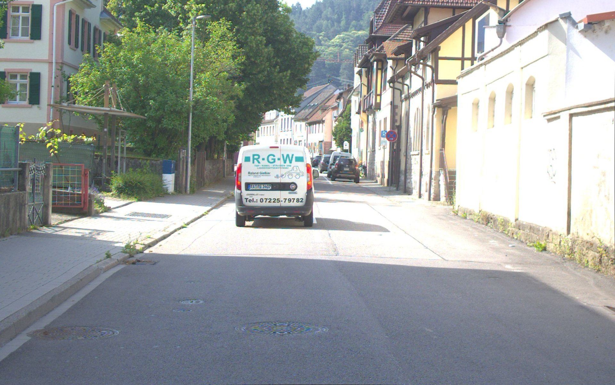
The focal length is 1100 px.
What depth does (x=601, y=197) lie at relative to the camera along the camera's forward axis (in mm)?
16558

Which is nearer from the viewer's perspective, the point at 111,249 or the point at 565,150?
the point at 111,249

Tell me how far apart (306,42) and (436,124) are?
515 inches

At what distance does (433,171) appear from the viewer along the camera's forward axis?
149 feet

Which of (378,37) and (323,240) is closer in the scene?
(323,240)

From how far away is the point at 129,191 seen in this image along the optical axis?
34.0 m

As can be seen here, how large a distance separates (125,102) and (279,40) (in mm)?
20323

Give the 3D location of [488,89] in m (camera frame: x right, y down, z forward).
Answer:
(4.67, -2.51, 28.03)

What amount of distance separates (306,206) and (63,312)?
13.0 m

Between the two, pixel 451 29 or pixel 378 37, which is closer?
pixel 451 29

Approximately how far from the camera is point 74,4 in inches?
2086

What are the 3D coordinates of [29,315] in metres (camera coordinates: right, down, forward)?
(-2.49, 1.14, 9.94)

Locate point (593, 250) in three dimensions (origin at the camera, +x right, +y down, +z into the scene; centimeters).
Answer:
(438, 93, 1669)

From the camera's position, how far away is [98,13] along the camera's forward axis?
58.9 m

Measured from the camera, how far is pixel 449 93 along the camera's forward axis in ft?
138

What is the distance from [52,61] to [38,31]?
70.4 inches

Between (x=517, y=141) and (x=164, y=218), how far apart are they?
8210 mm

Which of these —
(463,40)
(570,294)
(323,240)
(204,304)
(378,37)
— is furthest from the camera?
(378,37)

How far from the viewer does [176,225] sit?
23423 millimetres

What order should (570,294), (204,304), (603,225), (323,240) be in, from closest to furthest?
(204,304) → (570,294) → (603,225) → (323,240)

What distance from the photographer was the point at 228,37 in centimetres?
5061

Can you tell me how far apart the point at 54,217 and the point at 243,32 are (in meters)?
33.7

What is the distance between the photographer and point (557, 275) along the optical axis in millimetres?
15677
